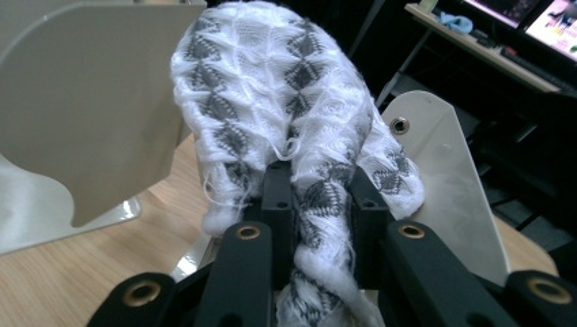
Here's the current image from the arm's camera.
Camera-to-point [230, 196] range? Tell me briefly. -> I'd estimate 0.091 m.
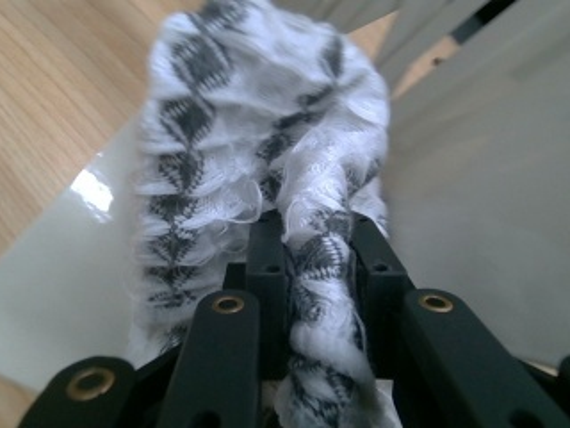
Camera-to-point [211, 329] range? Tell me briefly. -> I'd estimate 0.064 m.
